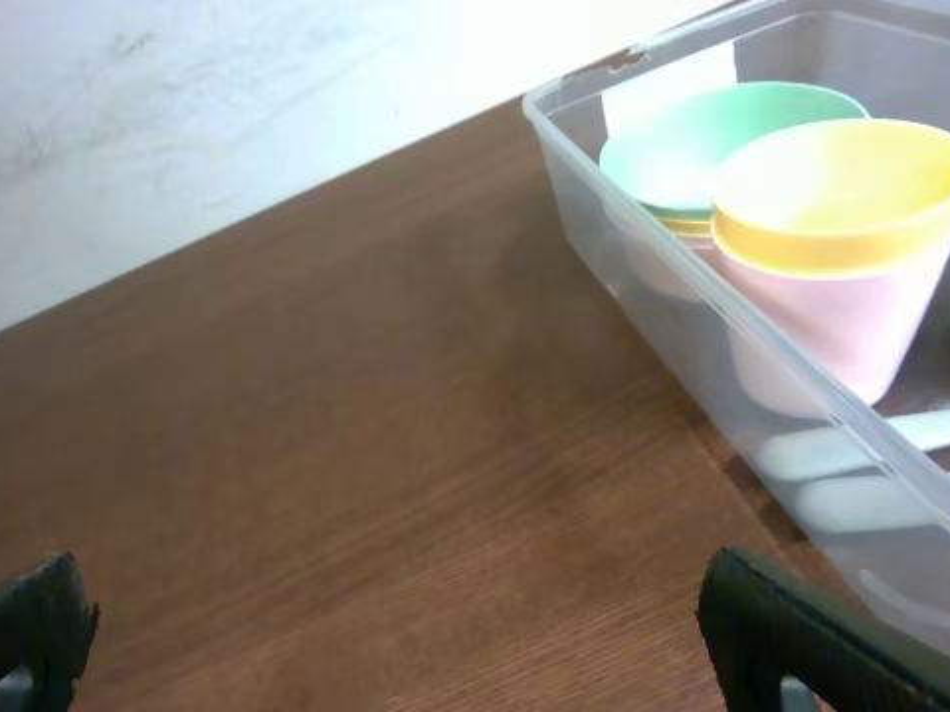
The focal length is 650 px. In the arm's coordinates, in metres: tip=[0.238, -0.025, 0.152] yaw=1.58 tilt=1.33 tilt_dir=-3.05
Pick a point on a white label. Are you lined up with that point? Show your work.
White label: pixel (667, 86)
Where the gripper would land if lowered straight down: below the image
Error right in the image ≈ 0.134 m
Error up in the image ≈ 0.333 m
Image right, in the arm's axes = (cos(yaw), sin(yaw)) = (cos(1.58), sin(1.58)) = (-0.009, 1.000)
Image up, in the arm's axes = (-sin(yaw), cos(yaw)) = (-1.000, -0.009)
Move = error right · image right + error up · image up = 0.134 · (-0.009, 1.000) + 0.333 · (-1.000, -0.009) = (-0.334, 0.131) m
Target = tip + move = (0.238, -0.025) + (-0.334, 0.131) = (-0.096, 0.106) m
Length of the move = √((-0.334)² + 0.131²) = 0.359 m
Lined up (within 0.02 m)? 0.359 ≥ 0.02, so no
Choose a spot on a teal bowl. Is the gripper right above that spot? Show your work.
Teal bowl: pixel (697, 139)
Where the gripper would land if lowered straight down: below the image
Error right in the image ≈ 0.142 m
Error up in the image ≈ 0.308 m
Image right, in the arm's axes = (cos(yaw), sin(yaw)) = (cos(1.58), sin(1.58)) = (-0.009, 1.000)
Image up, in the arm's axes = (-sin(yaw), cos(yaw)) = (-1.000, -0.009)
Move = error right · image right + error up · image up = 0.142 · (-0.009, 1.000) + 0.308 · (-1.000, -0.009) = (-0.309, 0.139) m
Target = tip + move = (0.238, -0.025) + (-0.309, 0.139) = (-0.071, 0.114) m
Length of the move = √((-0.309)² + 0.139²) = 0.339 m
Lined up (within 0.02 m)? 0.339 ≥ 0.02, so no
